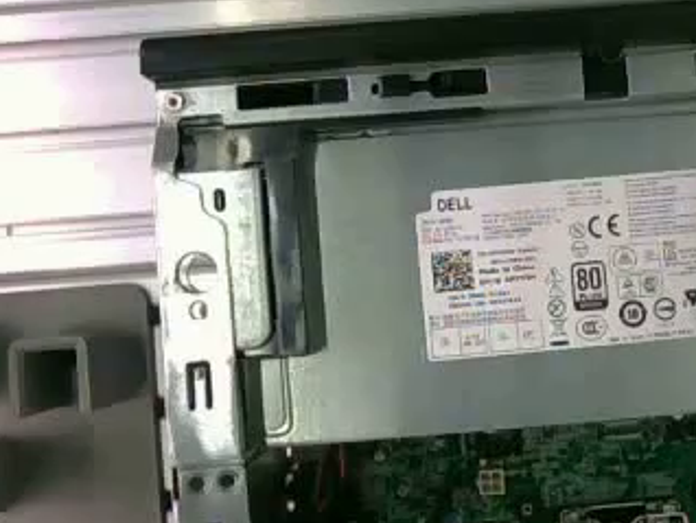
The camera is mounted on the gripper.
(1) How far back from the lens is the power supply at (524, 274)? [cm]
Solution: The camera is 21.5 cm from the power supply at (524, 274).
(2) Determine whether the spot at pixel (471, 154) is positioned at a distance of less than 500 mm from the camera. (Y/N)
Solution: Y
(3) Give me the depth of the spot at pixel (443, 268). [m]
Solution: I'd say 0.218 m.
